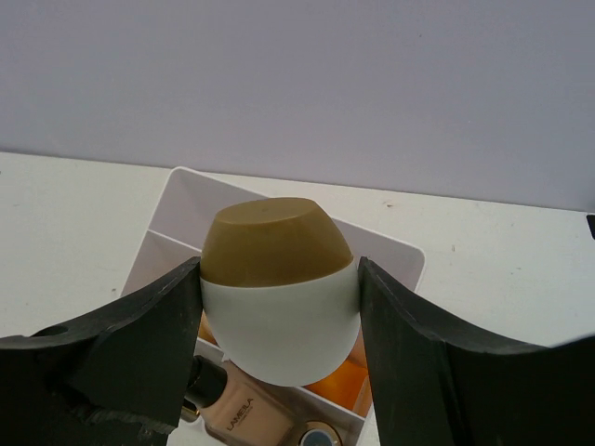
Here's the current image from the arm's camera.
Query: Compare the white box at (x=186, y=190) with pixel (x=482, y=343): which one is closer to the camera?
Result: pixel (x=482, y=343)
